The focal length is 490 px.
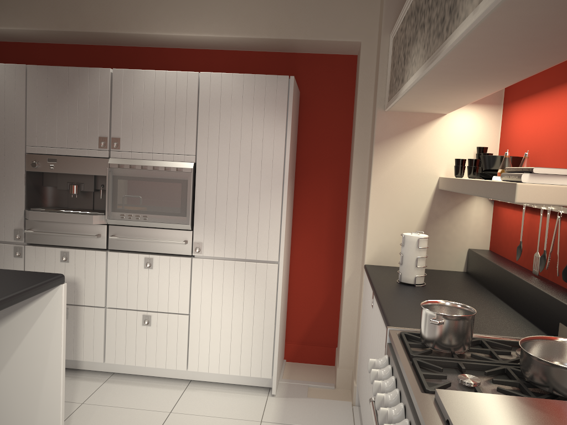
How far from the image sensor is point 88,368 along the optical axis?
3.75 meters

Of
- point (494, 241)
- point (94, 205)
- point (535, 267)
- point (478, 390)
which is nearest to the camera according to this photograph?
point (478, 390)

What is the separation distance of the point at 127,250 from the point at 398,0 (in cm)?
254

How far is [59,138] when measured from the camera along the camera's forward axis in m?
3.50

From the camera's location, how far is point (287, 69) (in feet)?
13.3

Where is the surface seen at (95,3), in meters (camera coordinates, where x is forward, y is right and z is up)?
(3.70, -1.42, 1.56)

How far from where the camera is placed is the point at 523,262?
276 centimetres

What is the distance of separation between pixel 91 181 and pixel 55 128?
0.45 meters

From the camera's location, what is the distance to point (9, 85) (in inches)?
138

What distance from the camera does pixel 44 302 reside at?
257 centimetres

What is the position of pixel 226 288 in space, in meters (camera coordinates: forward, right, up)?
(3.49, -0.40, -0.56)

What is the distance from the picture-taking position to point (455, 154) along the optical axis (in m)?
3.30

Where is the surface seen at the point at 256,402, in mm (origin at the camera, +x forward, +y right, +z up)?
(3447, -189, -1351)

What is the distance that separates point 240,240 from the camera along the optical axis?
345 cm

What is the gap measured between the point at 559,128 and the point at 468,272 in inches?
47.8

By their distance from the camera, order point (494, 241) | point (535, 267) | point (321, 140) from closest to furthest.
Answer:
point (535, 267) < point (494, 241) < point (321, 140)

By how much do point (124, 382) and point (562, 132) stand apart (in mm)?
3266

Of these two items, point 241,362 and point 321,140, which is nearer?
point 241,362

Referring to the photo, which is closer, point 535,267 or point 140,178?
point 535,267

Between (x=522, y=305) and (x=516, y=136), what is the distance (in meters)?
1.10

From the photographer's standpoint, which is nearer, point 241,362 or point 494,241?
point 494,241

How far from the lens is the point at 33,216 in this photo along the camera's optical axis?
138 inches

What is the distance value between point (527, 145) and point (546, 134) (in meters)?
0.24
